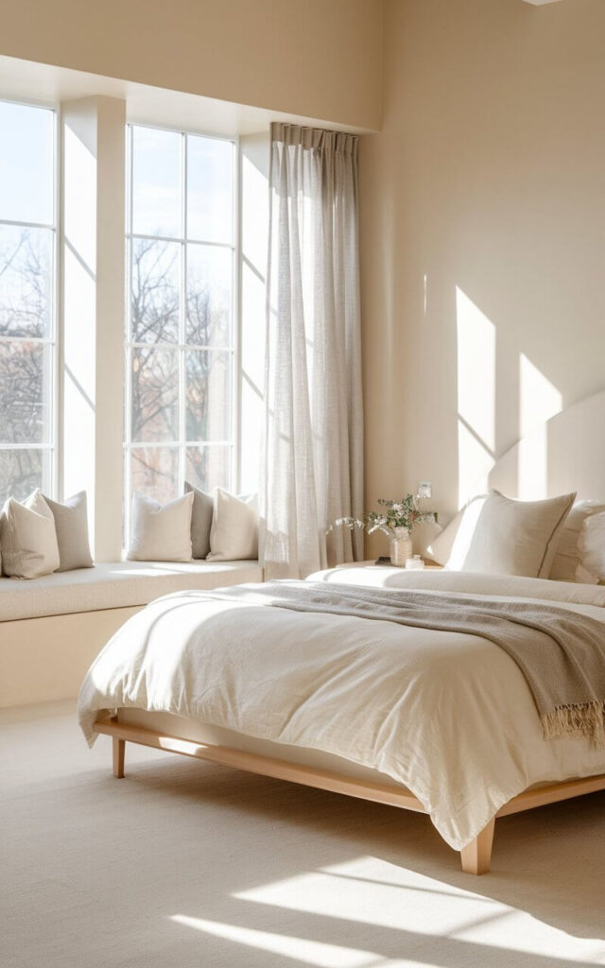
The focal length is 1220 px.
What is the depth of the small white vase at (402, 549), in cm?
660.5
